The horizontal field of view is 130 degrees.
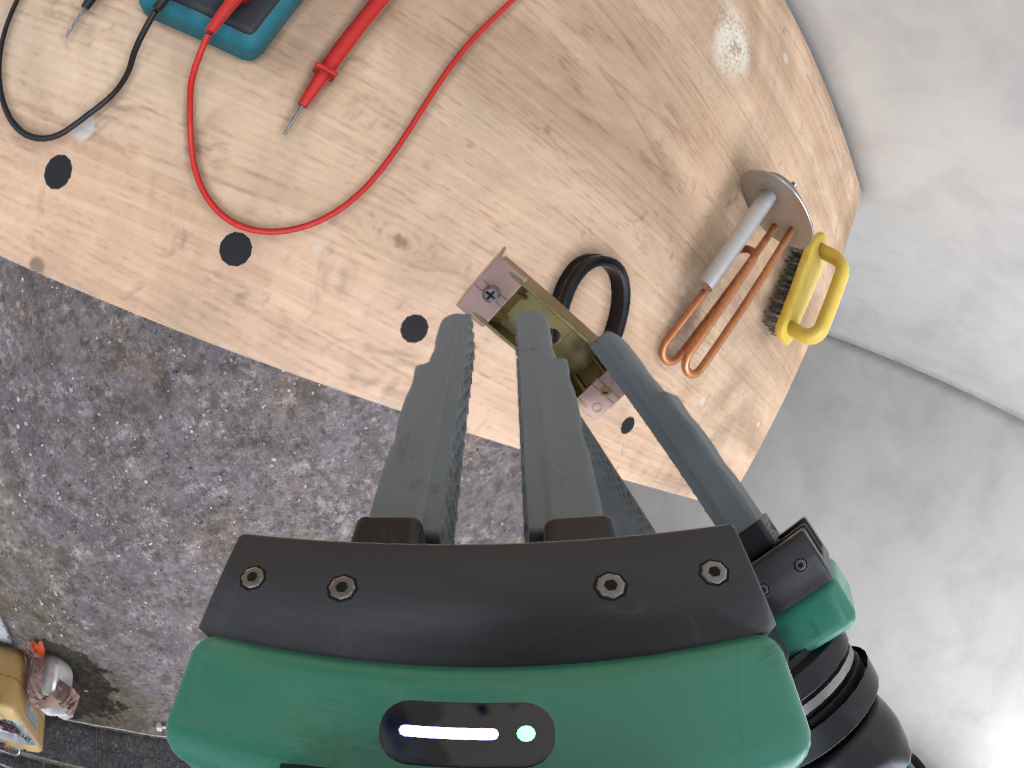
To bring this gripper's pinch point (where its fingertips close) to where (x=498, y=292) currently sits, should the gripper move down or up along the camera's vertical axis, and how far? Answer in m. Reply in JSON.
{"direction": "up", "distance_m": 0.020}

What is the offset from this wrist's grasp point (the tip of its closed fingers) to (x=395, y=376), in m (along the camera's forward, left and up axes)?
(0.115, 0.068, -0.014)

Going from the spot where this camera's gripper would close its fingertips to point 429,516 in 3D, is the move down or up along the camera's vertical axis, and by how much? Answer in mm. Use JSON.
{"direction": "down", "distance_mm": 44}

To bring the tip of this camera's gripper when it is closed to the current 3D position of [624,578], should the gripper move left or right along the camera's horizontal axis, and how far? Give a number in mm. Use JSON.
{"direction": "right", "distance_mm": 22}

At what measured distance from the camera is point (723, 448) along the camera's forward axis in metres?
0.564

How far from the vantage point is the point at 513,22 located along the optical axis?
8.90 inches

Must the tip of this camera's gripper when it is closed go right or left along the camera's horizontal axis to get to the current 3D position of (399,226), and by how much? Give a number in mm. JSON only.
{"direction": "left", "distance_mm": 59}

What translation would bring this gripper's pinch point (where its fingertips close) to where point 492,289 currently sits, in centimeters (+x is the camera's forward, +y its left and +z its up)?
(2.4, 0.2, 2.1)

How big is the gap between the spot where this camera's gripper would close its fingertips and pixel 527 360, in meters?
0.040

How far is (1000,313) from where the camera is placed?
52.4 centimetres

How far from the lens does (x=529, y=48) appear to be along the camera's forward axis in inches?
9.42

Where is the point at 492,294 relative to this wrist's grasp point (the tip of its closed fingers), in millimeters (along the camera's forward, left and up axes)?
(27, 2, 20)

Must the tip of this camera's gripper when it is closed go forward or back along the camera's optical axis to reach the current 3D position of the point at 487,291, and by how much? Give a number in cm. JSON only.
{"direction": "forward", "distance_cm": 2.6}

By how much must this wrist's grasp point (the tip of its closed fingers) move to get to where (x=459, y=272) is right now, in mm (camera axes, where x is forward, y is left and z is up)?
(112, 27, 52)

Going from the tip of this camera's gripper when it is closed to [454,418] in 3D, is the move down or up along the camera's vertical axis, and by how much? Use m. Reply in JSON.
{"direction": "down", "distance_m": 0.027}

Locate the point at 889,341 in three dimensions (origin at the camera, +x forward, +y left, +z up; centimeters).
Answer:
(102.5, -114.0, 12.8)

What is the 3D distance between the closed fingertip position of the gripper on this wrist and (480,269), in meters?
0.132
